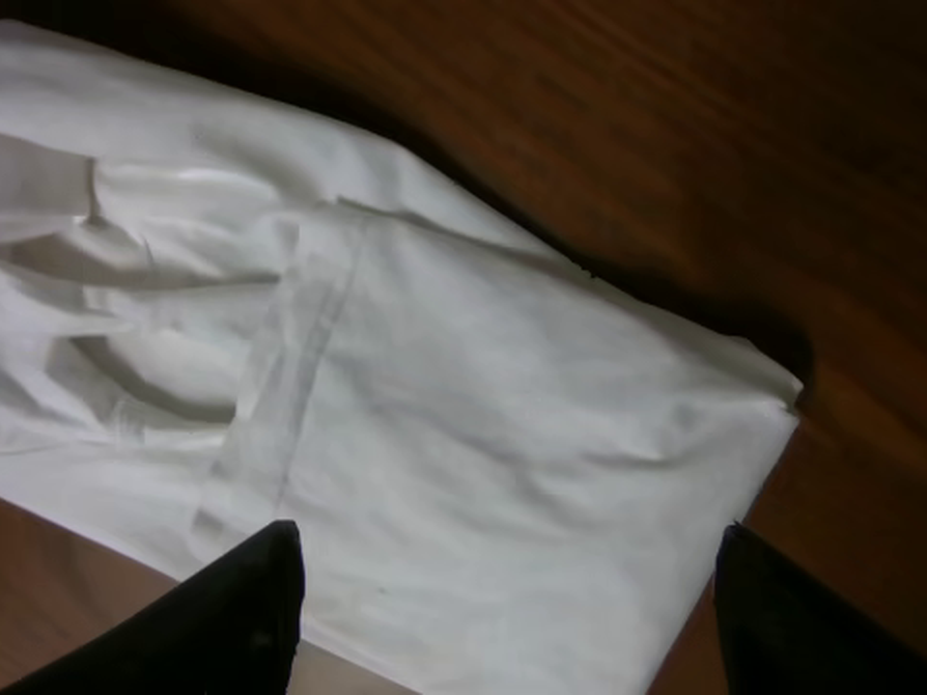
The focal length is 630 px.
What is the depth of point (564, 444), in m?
0.248
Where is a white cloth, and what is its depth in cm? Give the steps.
Pixel: (238, 334)
Edges: (185, 576), (388, 143)
Size in the image = √((388 − 185)² + (576 − 143)²) = 478 px
True size ≈ 20.7 cm
Distance from the camera = focal length × true size / size in the image = 630 × 20.7 / 478 = 27.3 cm
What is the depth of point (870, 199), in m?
0.224
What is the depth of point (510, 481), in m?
0.253
